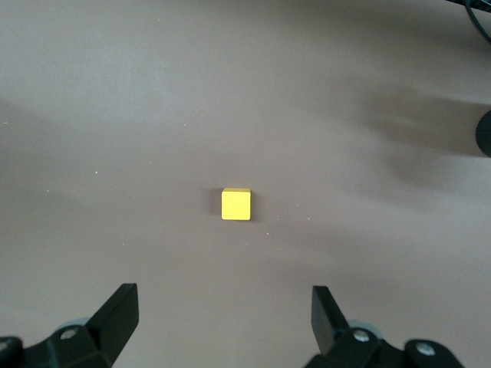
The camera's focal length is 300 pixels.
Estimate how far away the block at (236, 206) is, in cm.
53.2
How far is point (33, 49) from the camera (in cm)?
52.8
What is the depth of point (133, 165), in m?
0.552
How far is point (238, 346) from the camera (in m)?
0.596
